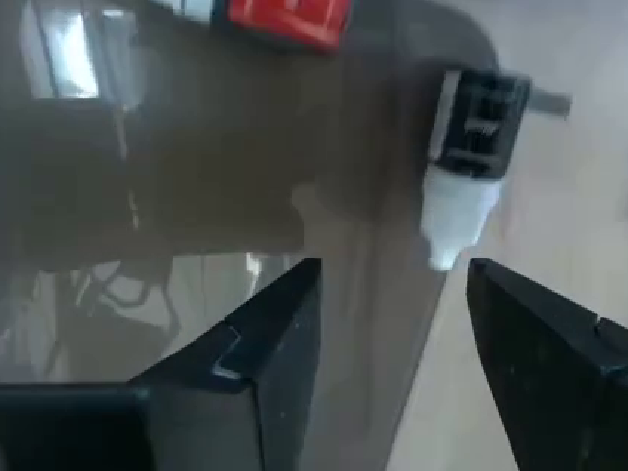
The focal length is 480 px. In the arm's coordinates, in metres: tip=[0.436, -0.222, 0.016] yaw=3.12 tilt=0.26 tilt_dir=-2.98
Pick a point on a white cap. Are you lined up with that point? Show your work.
White cap: pixel (459, 197)
Where the gripper would land: (382, 252)
Gap right in the picture ~ 0.016 m
Gap up in the picture ~ 0.017 m
Picture right, in the arm's axes = (cos(yaw), sin(yaw)) = (cos(3.12), sin(3.12)) = (-1.000, 0.022)
Picture up, in the arm's axes = (-sin(yaw), cos(yaw)) = (-0.022, -1.000)
Move = gap right * picture right + gap up * picture up = 0.016 * (-1.000, 0.022) + 0.017 * (-0.022, -1.000) = (-0.016, -0.017) m
Goal = tip + move = (0.436, -0.222) + (-0.016, -0.017) = (0.420, -0.239) m
Length of the move = sqrt((-0.016)**2 + (-0.017)**2) = 0.023 m
Lined up (within 0.02 m)? 0.023 >= 0.02, so no
